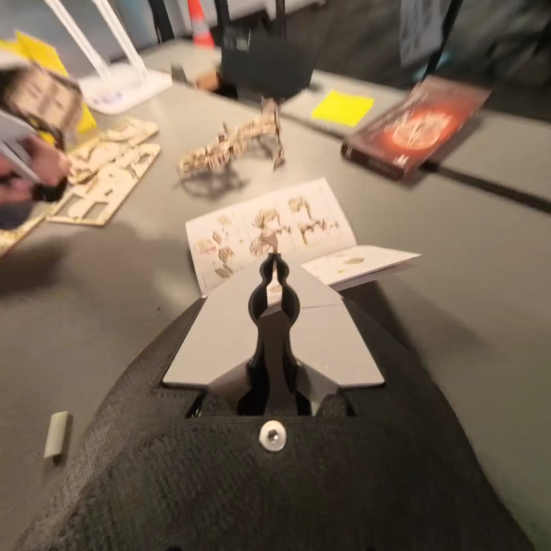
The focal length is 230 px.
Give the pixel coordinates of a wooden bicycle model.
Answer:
(235, 143)

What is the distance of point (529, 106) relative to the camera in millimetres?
1536

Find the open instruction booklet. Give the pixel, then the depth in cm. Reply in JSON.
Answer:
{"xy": [298, 226], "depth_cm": 25.2}

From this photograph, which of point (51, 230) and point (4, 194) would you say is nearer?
point (4, 194)

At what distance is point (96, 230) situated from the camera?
28.7 centimetres

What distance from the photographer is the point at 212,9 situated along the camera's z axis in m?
2.184

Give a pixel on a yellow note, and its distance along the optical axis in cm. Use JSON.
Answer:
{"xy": [342, 107], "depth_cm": 39.0}

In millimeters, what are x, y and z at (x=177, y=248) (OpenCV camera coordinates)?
(-110, -31, 259)

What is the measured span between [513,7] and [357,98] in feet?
13.580

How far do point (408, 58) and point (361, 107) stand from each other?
2043mm

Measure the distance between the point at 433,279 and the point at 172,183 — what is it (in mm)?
336

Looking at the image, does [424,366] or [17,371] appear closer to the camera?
[424,366]

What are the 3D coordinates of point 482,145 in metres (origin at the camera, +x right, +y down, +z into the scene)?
(0.273, -0.171, 0.304)

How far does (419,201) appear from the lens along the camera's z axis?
10.41 inches

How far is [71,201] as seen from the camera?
1.053ft

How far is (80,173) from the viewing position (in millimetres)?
352

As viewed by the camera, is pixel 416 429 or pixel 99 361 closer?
pixel 416 429

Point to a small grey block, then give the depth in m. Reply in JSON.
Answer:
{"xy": [58, 429], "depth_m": 0.172}

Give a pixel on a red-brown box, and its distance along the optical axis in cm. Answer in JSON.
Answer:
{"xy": [417, 125], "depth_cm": 30.8}

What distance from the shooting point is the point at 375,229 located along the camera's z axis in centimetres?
24.9

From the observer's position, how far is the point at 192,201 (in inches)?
11.74

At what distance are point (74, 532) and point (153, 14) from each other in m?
1.961
